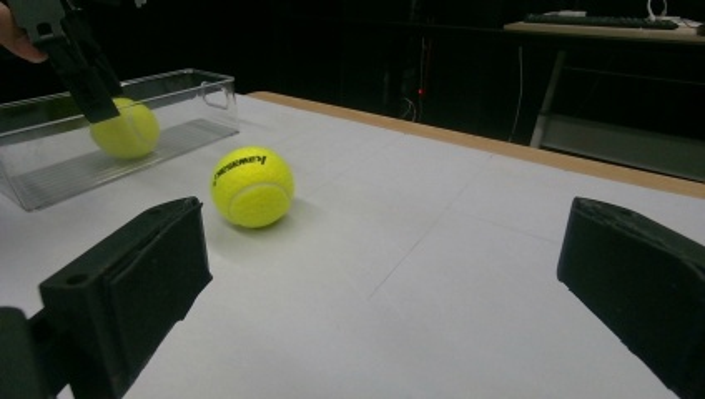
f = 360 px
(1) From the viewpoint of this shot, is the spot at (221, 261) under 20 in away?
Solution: Yes.
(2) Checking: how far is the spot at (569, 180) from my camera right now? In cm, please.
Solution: Around 37.7 cm.
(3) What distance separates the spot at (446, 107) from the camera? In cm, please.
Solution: Around 168.1 cm.
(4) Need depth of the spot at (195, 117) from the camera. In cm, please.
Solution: Around 43.0 cm.
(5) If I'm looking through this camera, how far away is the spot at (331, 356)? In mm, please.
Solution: Around 197 mm.
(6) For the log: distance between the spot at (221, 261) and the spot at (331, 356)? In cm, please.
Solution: Around 11.5 cm.
